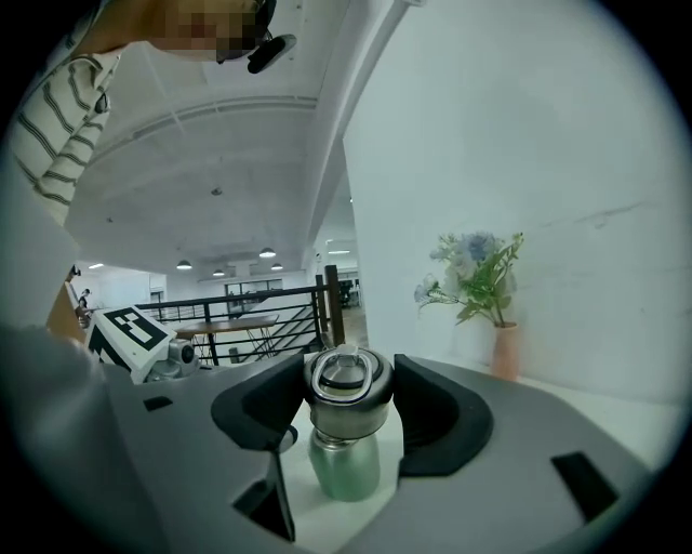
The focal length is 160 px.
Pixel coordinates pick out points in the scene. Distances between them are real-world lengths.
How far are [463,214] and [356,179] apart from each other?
78.4 centimetres

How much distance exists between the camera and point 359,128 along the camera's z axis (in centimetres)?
78.4

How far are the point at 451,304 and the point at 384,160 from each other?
641 millimetres

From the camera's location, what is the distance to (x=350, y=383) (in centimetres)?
7.3

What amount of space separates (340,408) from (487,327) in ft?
1.33

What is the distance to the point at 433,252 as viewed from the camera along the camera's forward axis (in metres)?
0.36

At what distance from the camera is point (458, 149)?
300 millimetres

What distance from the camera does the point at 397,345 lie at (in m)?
0.68

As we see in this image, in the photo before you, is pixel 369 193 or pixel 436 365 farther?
pixel 369 193

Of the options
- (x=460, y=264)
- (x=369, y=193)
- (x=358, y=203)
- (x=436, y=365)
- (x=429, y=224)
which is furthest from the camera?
(x=358, y=203)

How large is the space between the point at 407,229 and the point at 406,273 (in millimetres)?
159

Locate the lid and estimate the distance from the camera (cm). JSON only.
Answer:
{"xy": [347, 382], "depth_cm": 7.3}

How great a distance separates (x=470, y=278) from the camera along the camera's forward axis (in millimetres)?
190

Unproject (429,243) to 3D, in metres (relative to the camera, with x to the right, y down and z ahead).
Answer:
(0.252, -0.101, 0.461)

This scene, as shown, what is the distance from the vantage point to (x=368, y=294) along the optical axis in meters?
0.94

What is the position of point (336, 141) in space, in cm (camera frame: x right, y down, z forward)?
(-8.5, -111.5, 111.0)

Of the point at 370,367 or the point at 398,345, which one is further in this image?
the point at 398,345

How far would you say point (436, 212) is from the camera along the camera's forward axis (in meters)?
0.42
